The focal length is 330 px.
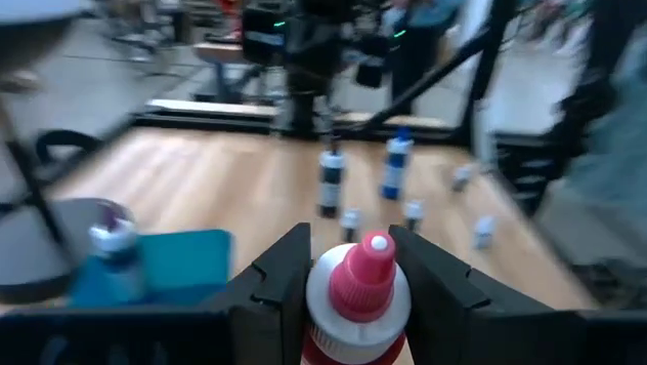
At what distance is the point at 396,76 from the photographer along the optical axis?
2045mm

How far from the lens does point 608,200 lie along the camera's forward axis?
1957 millimetres

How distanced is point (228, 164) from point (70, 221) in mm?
261

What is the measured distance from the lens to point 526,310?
0.057 meters

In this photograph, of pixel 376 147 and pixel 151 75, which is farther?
pixel 151 75

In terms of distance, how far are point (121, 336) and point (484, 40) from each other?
74.6 centimetres

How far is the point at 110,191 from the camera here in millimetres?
511

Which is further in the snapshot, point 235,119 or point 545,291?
point 235,119

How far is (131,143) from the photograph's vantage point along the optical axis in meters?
0.664

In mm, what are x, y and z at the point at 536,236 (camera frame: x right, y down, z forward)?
(311, 78, 475)

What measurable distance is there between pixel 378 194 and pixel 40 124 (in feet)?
11.303

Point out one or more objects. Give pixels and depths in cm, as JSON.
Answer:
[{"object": "red-topped bottle", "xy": [357, 303], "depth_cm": 7.6}]

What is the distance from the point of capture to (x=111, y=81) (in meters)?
3.974

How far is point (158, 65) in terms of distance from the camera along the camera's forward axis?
177.33 inches

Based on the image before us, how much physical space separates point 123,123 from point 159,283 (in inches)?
20.40

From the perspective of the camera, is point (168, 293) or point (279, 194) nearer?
point (168, 293)

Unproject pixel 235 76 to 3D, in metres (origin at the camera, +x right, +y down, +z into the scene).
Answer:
(-0.533, -0.647, 2.029)

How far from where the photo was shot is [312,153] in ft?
2.210
